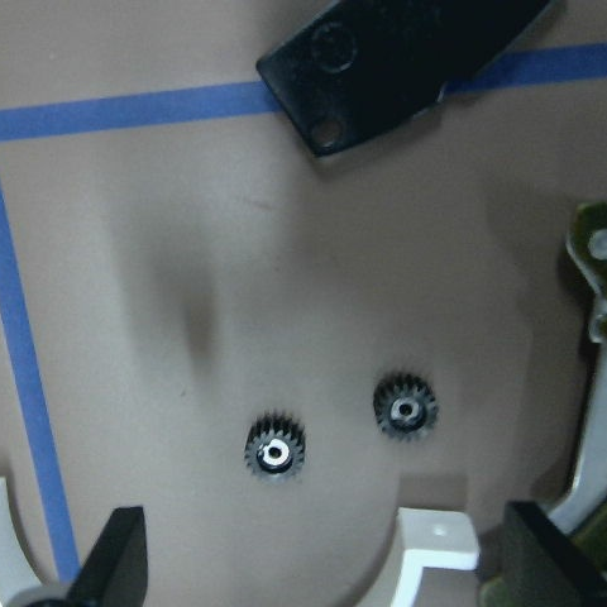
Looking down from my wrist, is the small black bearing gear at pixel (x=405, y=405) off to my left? No.
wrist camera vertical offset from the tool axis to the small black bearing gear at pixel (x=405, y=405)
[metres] 0.017 metres up.
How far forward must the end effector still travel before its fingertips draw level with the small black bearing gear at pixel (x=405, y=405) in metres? About 0.051 metres.
